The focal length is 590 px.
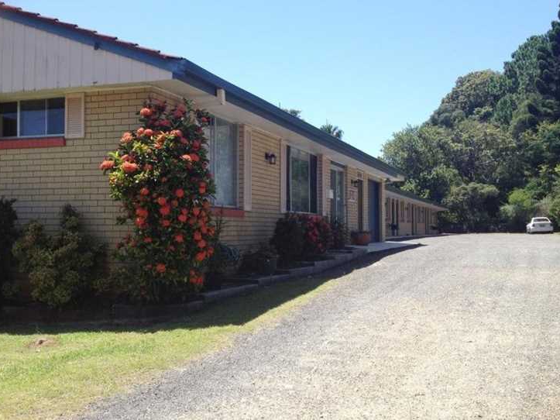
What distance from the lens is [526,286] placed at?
973 centimetres

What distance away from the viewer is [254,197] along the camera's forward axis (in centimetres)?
1228

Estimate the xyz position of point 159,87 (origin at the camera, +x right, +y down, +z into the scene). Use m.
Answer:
(-1.89, -1.91, 9.22)

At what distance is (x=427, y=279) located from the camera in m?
10.7

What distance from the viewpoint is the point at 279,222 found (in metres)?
12.8

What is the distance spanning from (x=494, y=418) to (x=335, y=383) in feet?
4.53

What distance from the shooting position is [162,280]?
814 cm

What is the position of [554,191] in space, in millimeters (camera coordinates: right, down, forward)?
(22067, -1462, 46669)

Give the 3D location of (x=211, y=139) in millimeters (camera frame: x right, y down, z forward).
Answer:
(-1287, -1324, 10958)

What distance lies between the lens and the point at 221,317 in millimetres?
7951

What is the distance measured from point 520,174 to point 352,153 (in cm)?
4630

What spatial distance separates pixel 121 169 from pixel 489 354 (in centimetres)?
509

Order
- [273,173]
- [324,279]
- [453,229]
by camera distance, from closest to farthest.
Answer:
[324,279] < [273,173] < [453,229]

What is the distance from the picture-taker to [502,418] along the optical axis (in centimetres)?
431

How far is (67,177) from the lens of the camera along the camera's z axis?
9.27m

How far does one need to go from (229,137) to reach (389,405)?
790 centimetres

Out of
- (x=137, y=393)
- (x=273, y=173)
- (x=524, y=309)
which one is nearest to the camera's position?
(x=137, y=393)

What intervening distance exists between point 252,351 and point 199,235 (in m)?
2.37

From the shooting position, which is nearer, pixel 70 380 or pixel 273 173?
pixel 70 380

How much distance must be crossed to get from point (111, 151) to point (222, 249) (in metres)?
2.45

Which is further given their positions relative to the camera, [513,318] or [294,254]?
[294,254]

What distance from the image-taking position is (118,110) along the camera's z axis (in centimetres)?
910

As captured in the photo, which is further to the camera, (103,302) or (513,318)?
(103,302)
